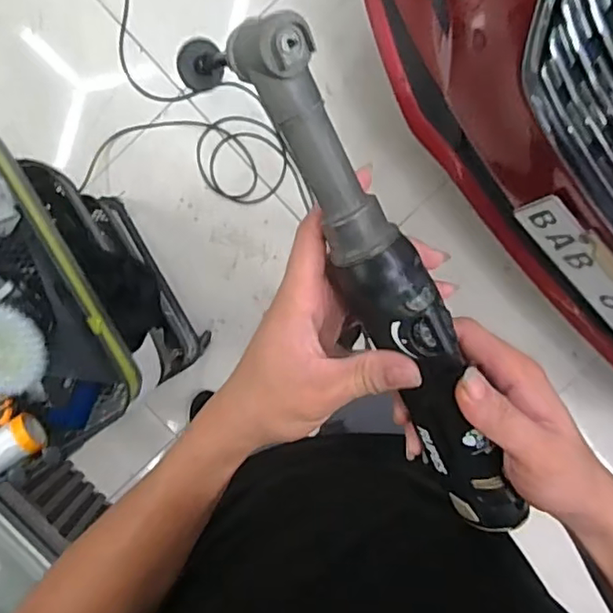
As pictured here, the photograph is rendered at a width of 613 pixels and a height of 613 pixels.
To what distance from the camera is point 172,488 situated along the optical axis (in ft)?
1.134

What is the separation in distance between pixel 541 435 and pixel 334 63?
140.0 cm

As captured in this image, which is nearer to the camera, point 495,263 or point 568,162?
point 568,162

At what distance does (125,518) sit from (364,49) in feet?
4.627

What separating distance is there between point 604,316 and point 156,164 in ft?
3.441

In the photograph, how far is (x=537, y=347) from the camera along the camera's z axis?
4.981 feet

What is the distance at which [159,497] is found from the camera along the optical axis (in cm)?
34.8

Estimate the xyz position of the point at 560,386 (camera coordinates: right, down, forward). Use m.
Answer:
(0.673, 0.223, 1.578)

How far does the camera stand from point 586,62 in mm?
760

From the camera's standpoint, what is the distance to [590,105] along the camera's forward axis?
0.789 metres

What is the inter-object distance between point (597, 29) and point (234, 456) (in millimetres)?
678

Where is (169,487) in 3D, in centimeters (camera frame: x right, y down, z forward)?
(-8.7, 11.5, 34.6)

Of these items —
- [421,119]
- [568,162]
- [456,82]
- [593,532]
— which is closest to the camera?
[593,532]

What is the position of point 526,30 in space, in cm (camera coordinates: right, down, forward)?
(28.8, -36.2, 82.5)

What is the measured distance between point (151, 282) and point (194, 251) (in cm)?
59.0

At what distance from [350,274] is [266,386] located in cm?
7.7

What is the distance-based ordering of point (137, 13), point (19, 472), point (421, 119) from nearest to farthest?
point (19, 472) → point (421, 119) → point (137, 13)

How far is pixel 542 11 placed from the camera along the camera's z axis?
0.787 meters

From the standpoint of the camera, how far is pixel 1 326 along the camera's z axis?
60.6 centimetres

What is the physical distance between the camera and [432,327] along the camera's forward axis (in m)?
0.309

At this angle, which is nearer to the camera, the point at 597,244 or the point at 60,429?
the point at 60,429

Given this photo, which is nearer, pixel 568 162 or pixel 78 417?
pixel 78 417

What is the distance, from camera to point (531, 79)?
844 mm
